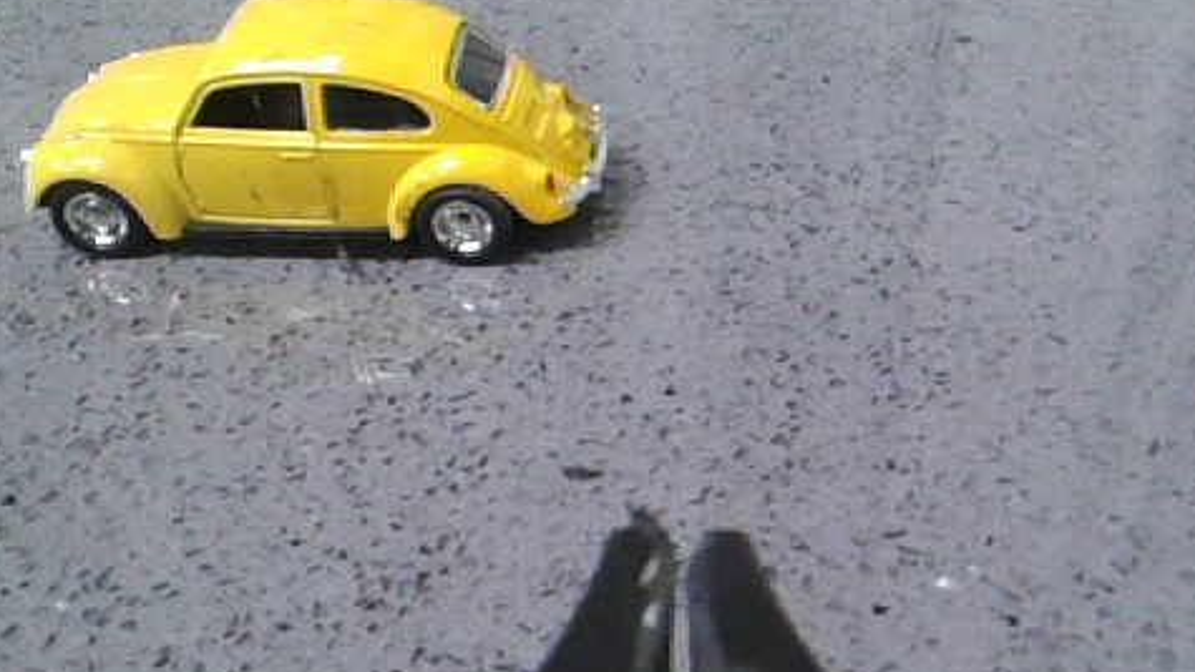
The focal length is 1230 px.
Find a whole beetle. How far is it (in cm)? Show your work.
Location: (318, 154)
Edges: (52, 118), (605, 129)
Apparent span = √((605 − 52)² + (129 − 118)²) = 553 px
Real span ≈ 10.7 cm
Depth = focal length × real span / apparent span = 1230 × 10.7 / 553 = 23.8 cm
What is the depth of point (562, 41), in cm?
32.1
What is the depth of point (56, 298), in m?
0.230
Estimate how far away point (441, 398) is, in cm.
20.7
